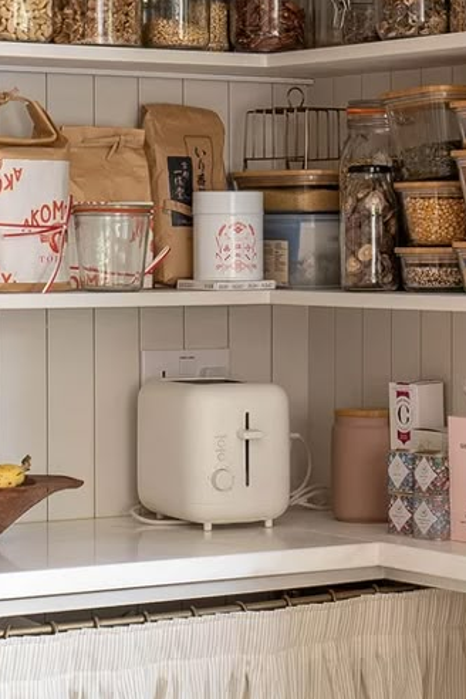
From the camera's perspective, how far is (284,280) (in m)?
3.35

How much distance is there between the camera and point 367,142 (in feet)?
10.5

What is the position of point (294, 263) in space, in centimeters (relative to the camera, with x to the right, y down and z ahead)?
(11, -16, 334)

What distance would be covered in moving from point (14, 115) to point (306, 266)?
0.59m

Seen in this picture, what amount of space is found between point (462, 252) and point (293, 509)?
2.46ft

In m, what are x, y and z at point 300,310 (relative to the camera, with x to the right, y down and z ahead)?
(0.14, -0.08, 3.71)

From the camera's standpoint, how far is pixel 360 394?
11.7 ft

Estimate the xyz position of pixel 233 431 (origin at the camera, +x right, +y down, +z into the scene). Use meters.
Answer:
(0.00, 0.14, 3.19)

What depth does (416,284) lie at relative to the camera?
3.05 meters

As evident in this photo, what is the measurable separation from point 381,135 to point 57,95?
0.62m

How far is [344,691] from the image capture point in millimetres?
3058

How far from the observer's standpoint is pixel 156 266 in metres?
3.35

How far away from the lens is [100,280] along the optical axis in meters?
3.20

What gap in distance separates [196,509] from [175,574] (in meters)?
0.24

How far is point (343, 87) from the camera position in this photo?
11.8 feet

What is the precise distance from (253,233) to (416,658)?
80cm

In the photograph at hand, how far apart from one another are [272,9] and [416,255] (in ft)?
1.92

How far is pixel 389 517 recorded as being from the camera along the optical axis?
3.16 metres
